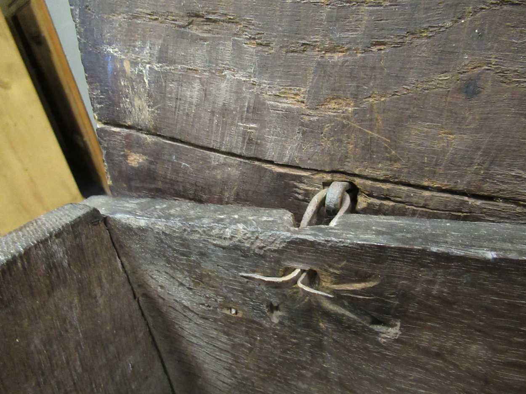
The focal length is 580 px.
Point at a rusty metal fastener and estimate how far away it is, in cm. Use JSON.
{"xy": [286, 281], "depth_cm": 33.2}
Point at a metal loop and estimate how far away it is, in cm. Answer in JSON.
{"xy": [323, 198], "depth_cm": 36.5}
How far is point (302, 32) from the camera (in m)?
0.342
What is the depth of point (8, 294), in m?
0.349
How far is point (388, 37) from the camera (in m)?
0.324
